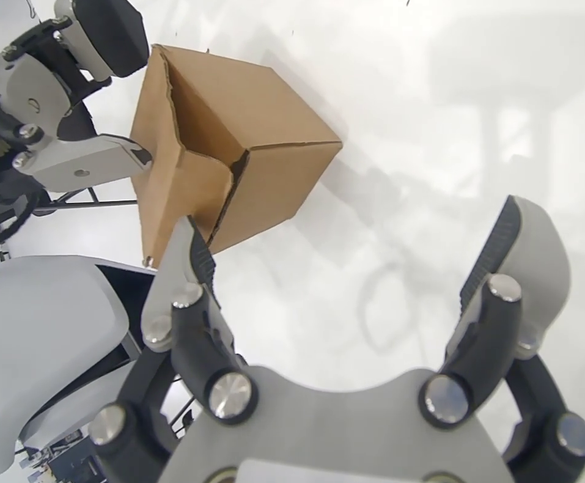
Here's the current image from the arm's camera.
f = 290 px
Work out whether the spot at column 503, row 342 or the spot at column 288, row 90 is the more distant one. spot at column 288, row 90
Depth reading at the spot at column 302, row 27, in millimeters? Digits only. 164
Distance of the spot at column 302, row 27 relative to the spot at column 503, row 342, in millimeters? Digits only. 190
Compare the depth of the spot at column 205, row 301 and the spot at column 124, row 165; which is closer to the camera? spot at column 205, row 301
Say whether the spot at column 521, row 390 is located less than 50 mm from the camera that shot this. Yes or no? No.
Give the 3D distance separating the spot at column 521, row 390 and the spot at column 486, row 71. I need it in millimeters. Digits only. 129
For this image, is the spot at column 486, row 71 less than 300 mm away from the camera? Yes or no? Yes.
